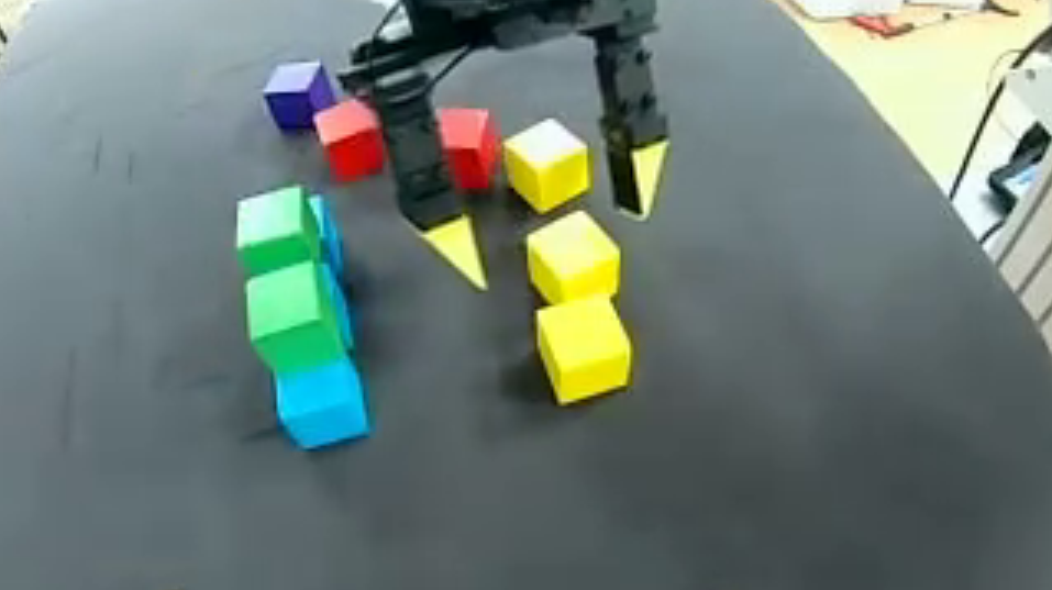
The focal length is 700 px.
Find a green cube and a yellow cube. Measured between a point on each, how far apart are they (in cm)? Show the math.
Green cube: at (295, 331), depth ≈ 26.0 cm
Yellow cube: at (582, 337), depth ≈ 26.8 cm
Gap in the image plane ≈ 11.0 cm
Depth gap = 26.8 − 26.0 = 0.8 cm
Distance = √(gap in the image plane² + depth gap²) = √(11.0² + 0.8²) = 11.0 cm
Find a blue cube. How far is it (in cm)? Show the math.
Pixel: (324, 397)
Opposite edges: (282, 416), (362, 395)
Size in the image = √((362 − 282)² + (416 − 395)²) = 83 px
True size ≈ 3.3 cm
Depth = focal length × true size ÷ size in the image = 700 × 3.3 ÷ 83 = 27.8 cm
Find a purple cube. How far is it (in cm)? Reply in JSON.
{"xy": [295, 90], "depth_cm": 38.5}
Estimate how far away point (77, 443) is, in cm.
32.0
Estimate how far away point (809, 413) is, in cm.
26.5
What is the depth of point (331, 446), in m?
0.30
